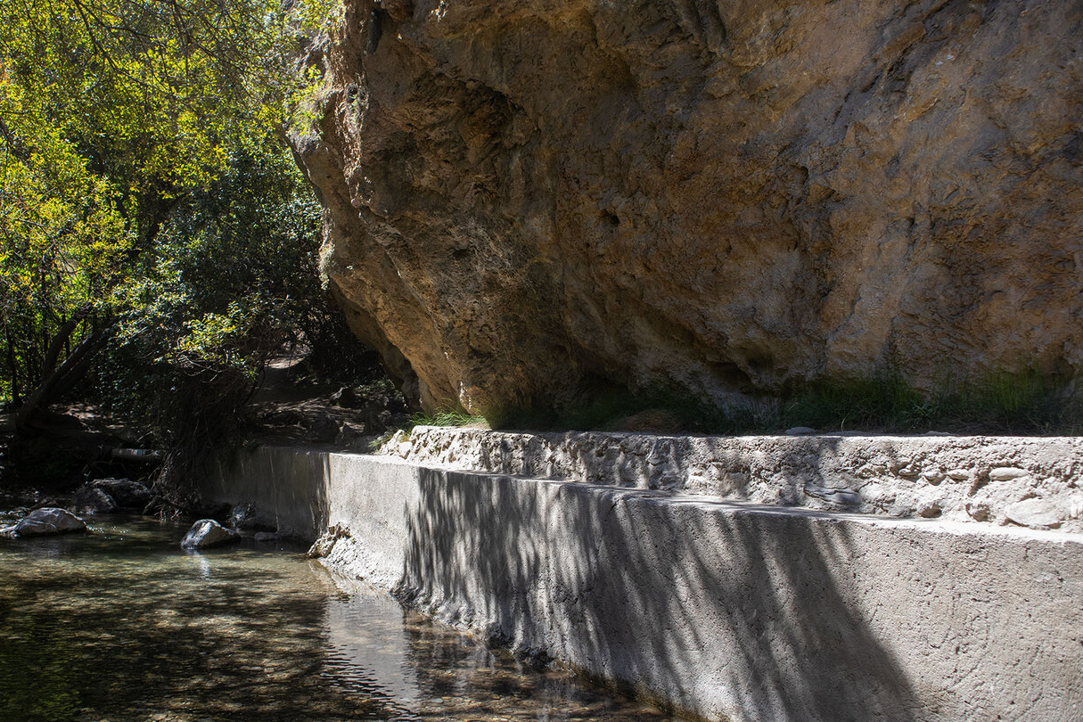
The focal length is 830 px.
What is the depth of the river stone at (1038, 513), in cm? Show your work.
Edge pixels: (1006, 509), (1063, 518)
Real size ~ 21.0 cm
Apparent size = sqrt((1063 - 1006)**2 + (518 - 509)**2) = 58 px
Distance = focal length * real size / apparent size = 830 * 21.0 / 58 = 300.5 cm
